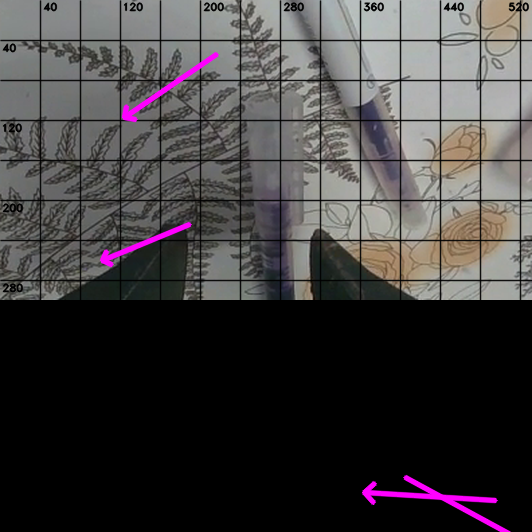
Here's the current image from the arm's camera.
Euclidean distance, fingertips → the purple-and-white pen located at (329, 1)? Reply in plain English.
The fingertips are 3 inches from the purple-and-white pen located at (329, 1).
